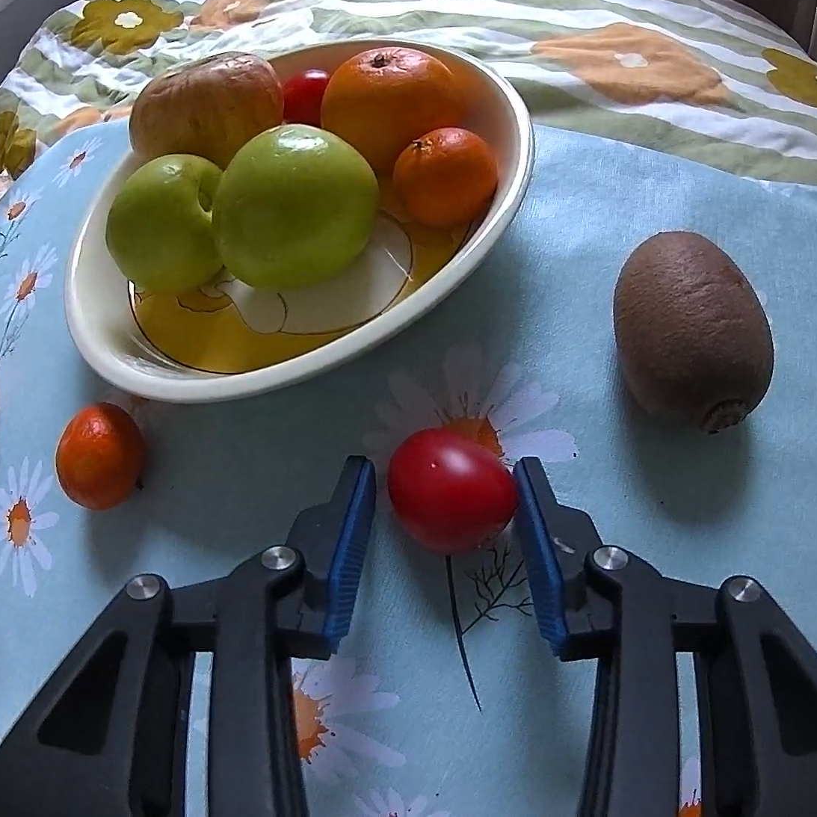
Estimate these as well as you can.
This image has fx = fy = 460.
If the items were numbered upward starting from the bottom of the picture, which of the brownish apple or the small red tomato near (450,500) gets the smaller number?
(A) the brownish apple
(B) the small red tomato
B
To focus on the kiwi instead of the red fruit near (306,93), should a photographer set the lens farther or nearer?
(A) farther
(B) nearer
B
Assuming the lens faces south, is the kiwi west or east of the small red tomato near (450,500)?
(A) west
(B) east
A
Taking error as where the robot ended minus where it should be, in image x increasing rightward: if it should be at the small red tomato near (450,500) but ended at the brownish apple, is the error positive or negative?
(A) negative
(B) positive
A
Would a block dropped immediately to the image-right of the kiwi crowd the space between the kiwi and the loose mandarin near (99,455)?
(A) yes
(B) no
B
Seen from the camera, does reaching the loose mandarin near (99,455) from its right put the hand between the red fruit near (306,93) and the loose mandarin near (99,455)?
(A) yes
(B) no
A
